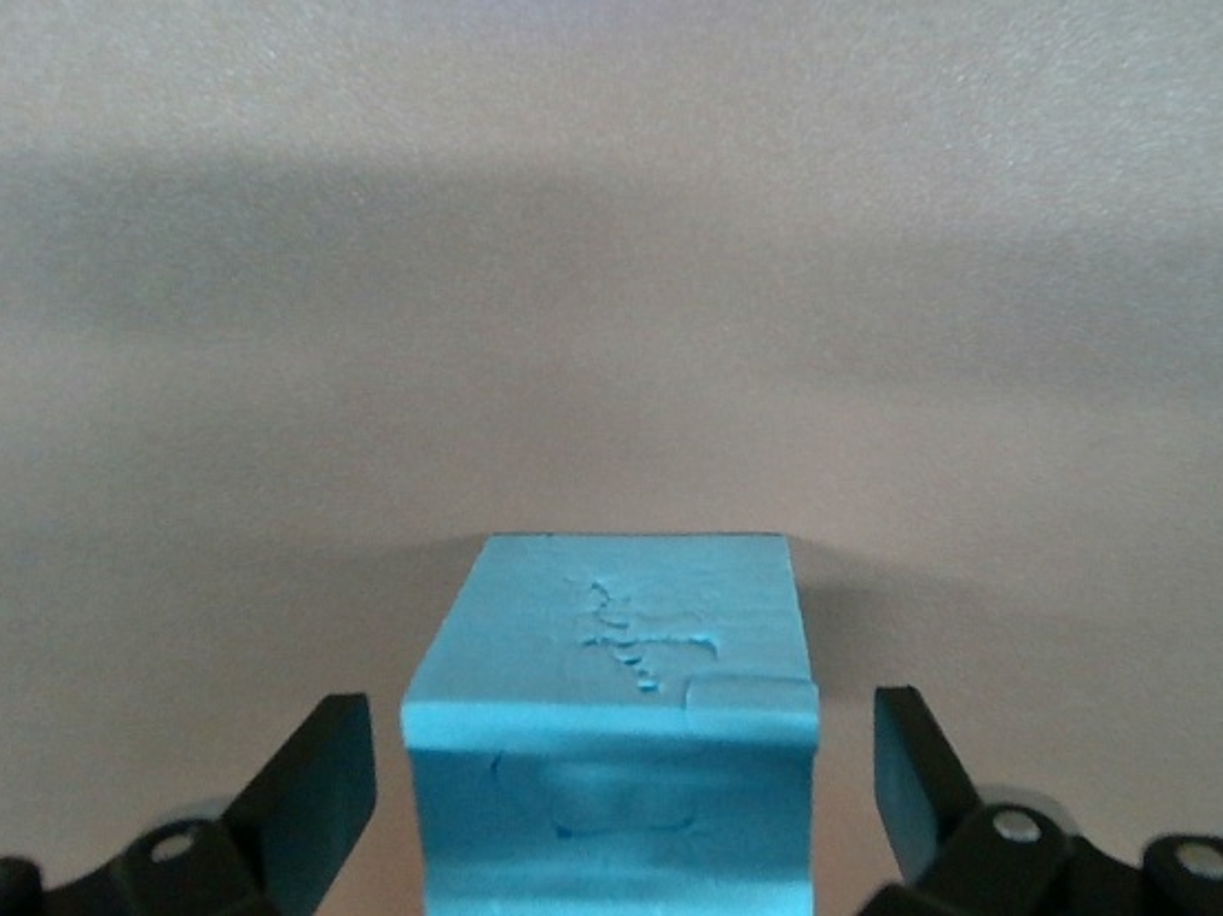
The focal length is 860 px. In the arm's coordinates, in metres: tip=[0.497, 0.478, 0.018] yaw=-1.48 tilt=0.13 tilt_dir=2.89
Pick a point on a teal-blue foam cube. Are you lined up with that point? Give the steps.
Teal-blue foam cube: pixel (612, 707)
Where the gripper would land: (626, 700)
Error right in the image: about 0.002 m
Error up in the image: about 0.025 m
Image right, in the arm's axes = (cos(yaw), sin(yaw)) = (cos(-1.48), sin(-1.48)) = (0.091, -0.996)
Image up, in the arm's axes = (-sin(yaw), cos(yaw)) = (0.996, 0.091)
Move = error right * image right + error up * image up = 0.002 * (0.091, -0.996) + 0.025 * (0.996, 0.091) = (0.025, 0.000) m
New position = tip + move = (0.497, 0.478) + (0.025, 0.000) = (0.522, 0.478) m
Distance to move = sqrt(0.025^2 + 0.000^2) = 0.025 m
Lined up (within 0.02 m)? 0.025 >= 0.02, so no
